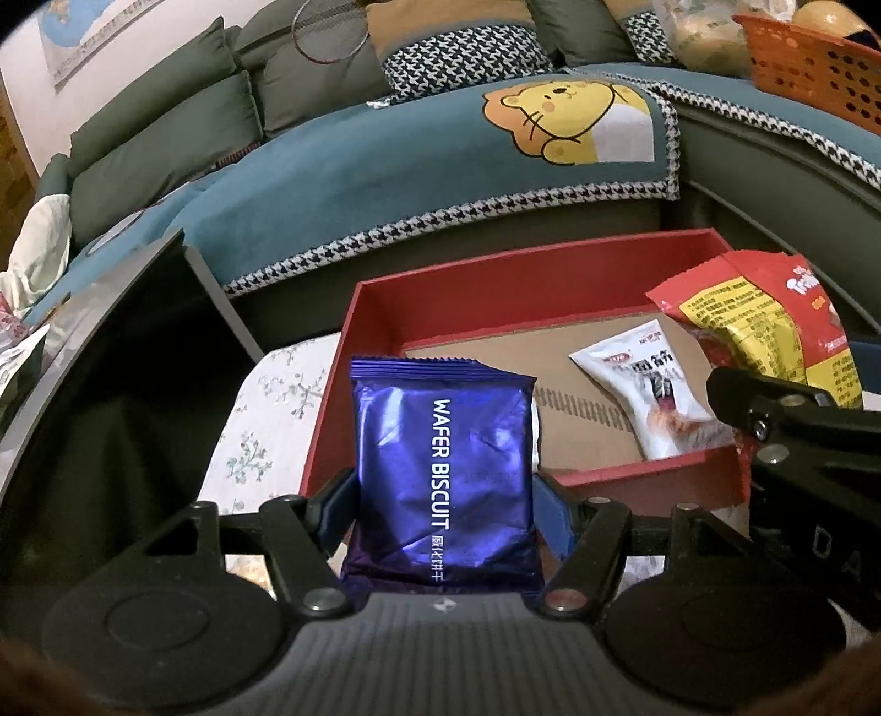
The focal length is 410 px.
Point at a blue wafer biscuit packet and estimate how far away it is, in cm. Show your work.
Pixel: (441, 431)
Edge pixels: (359, 475), (531, 475)
Span in pixels = 531 − 359 = 172 px
True span ≈ 6.2 cm
Depth = focal length × true span / span in pixels = 410 × 6.2 / 172 = 14.8 cm
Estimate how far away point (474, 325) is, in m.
0.324
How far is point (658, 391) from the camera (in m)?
0.215
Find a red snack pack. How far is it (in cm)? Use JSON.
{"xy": [766, 304], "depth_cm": 9.7}
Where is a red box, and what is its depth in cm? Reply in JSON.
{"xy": [592, 279], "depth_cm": 28.9}
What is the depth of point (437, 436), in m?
0.148
